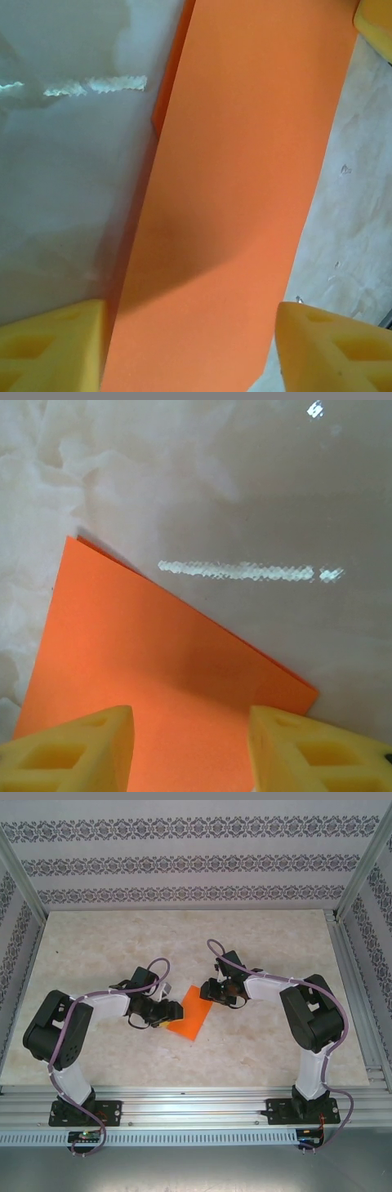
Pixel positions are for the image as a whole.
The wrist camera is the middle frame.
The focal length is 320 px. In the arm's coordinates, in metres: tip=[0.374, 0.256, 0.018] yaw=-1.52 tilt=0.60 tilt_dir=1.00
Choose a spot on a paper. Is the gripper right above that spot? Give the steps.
Paper: at (149, 653)
Spot straight below the gripper: (205, 709)
Offset right in the image ~ -0.020 m
Offset up in the image ~ 0.015 m
Image right, in the arm's axes = (cos(yaw), sin(yaw)) = (cos(-1.52), sin(-1.52)) = (0.051, -0.999)
Image up, in the arm's axes = (-sin(yaw), cos(yaw)) = (0.999, 0.051)
Move = offset right * image right + offset up * image up = -0.020 * (0.051, -0.999) + 0.015 * (0.999, 0.051) = (0.014, 0.021) m
Target = tip + move = (0.374, 0.256) + (0.014, 0.021) = (0.388, 0.277) m
Length of the move = sqrt(0.014**2 + 0.021**2) = 0.025 m
Lined up (within 0.02 m)? 0.025 >= 0.02, so no
